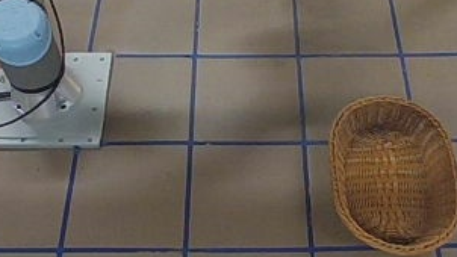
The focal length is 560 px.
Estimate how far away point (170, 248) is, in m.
1.064
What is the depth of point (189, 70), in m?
1.273
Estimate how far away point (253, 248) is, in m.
1.062
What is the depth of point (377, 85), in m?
1.256
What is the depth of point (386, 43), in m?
1.314
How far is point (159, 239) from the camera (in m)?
1.076
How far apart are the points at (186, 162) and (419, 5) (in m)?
0.710
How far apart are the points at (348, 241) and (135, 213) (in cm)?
41.8
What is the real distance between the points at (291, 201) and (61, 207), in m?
0.458
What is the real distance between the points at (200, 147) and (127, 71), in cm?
26.8
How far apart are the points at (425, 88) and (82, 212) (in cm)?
78.7
